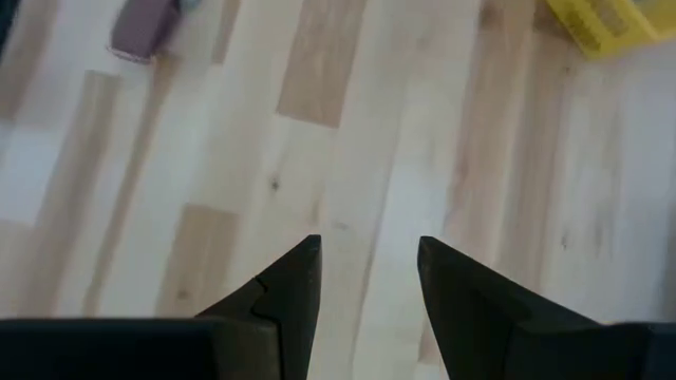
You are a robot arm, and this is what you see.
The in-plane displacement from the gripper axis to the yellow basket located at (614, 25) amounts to 17.9 centimetres to the right and 8.1 centimetres up.
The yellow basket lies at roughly 23.4 centimetres from the camera.
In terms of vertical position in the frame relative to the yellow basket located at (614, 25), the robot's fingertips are further down.
